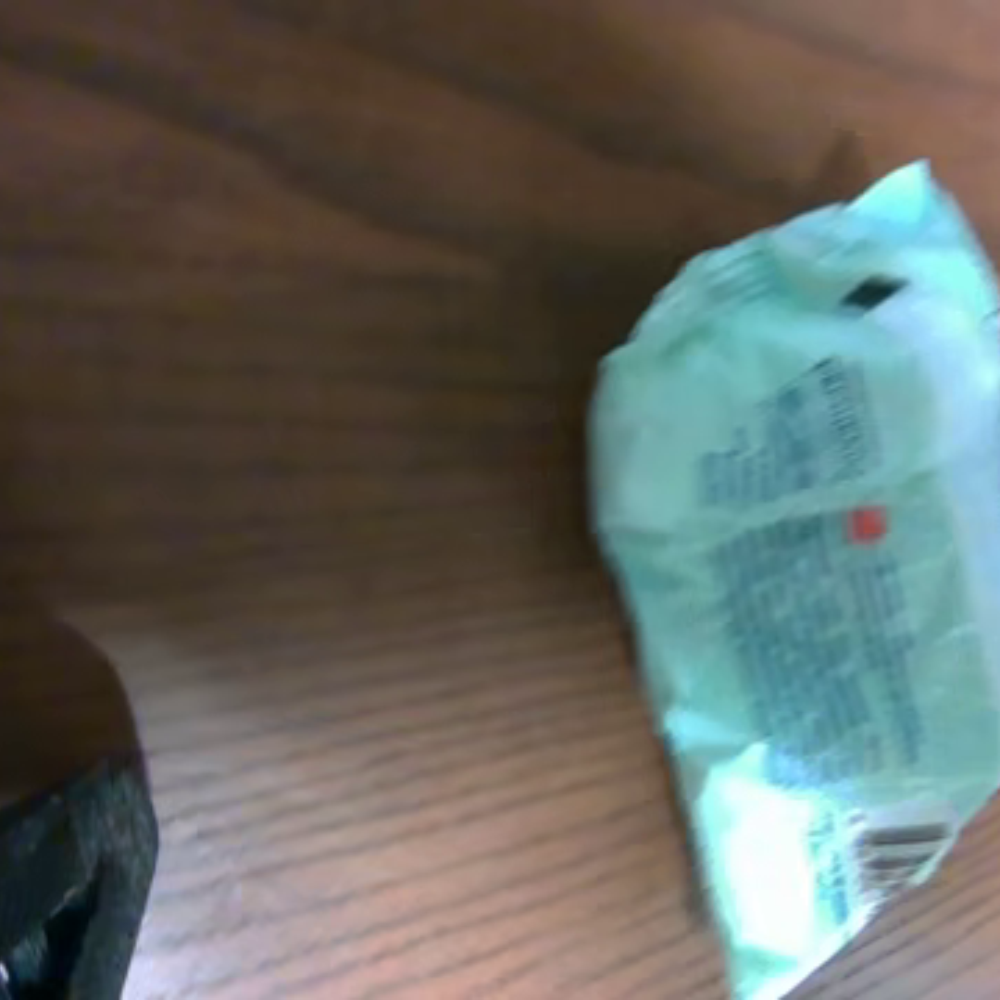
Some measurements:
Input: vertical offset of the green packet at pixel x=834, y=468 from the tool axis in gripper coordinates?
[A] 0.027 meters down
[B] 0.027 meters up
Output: B
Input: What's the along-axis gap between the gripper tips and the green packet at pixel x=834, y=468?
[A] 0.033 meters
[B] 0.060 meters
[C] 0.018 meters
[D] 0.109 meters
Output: A
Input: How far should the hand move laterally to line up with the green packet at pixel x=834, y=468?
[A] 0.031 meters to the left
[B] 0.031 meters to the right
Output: B
